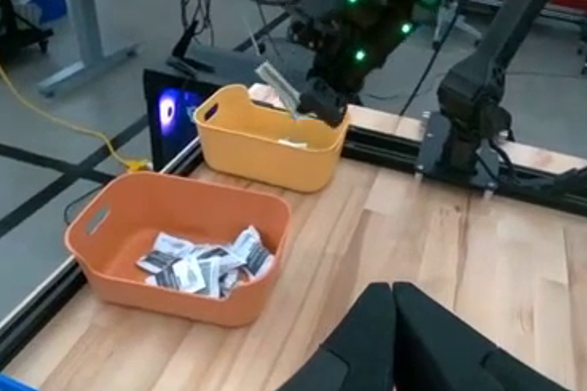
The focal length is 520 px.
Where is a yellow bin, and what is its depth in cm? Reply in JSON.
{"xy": [249, 149], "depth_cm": 68.8}
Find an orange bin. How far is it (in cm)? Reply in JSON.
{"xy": [145, 205], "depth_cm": 59.3}
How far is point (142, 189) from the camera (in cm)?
58.3
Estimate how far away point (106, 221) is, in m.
0.552
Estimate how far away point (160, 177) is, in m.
0.582
